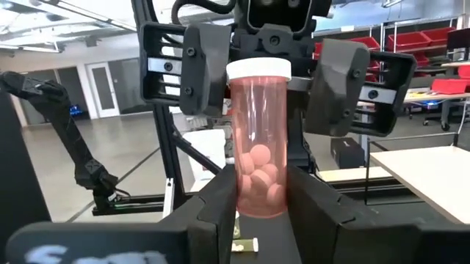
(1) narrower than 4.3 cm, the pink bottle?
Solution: Yes.
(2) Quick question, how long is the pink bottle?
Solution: About 6.5 cm.
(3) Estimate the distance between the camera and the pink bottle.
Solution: About 9.4 cm.
